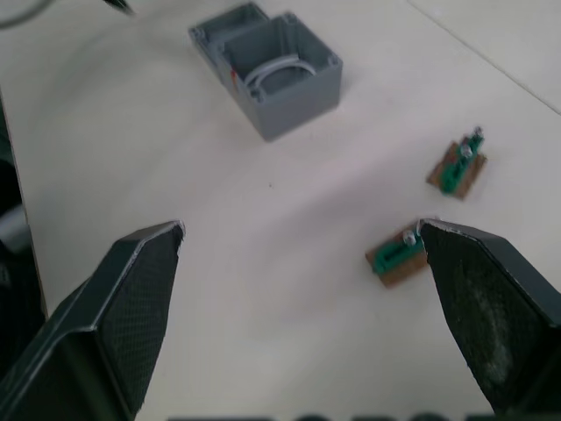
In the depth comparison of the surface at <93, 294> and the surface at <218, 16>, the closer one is the surface at <93, 294>.
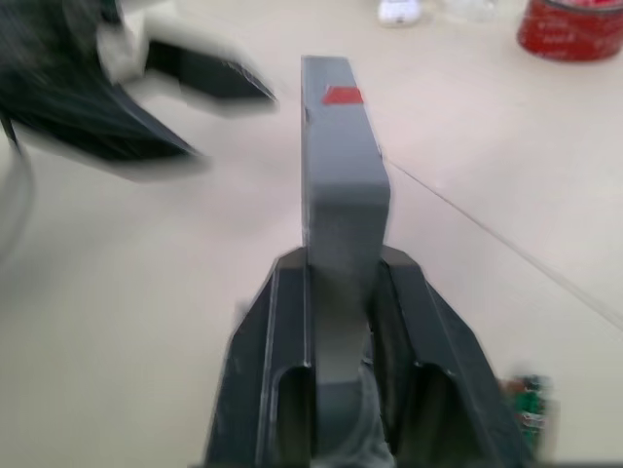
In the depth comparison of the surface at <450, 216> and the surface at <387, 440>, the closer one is the surface at <387, 440>.
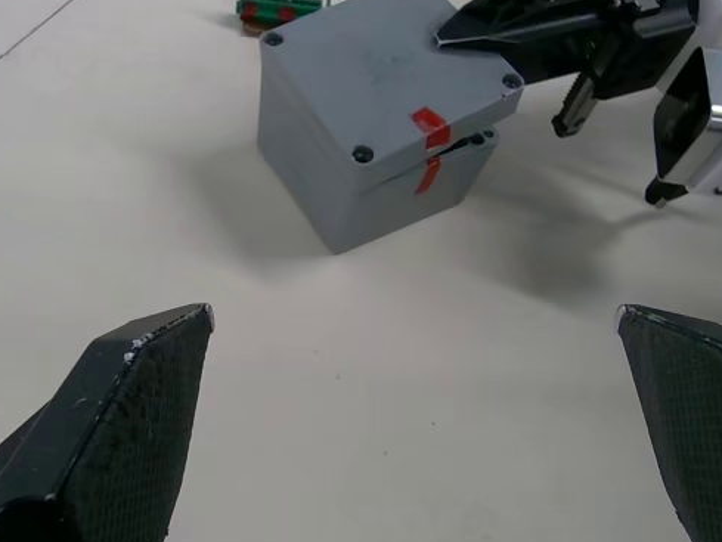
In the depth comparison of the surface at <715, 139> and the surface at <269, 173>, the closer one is the surface at <715, 139>.
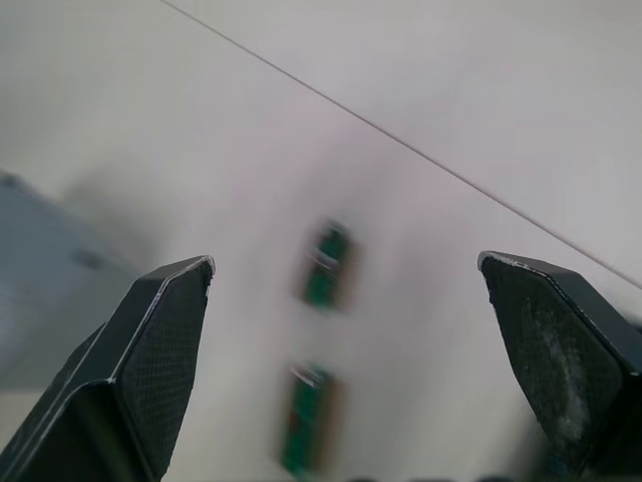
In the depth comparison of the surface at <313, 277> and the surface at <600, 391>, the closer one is the surface at <600, 391>.
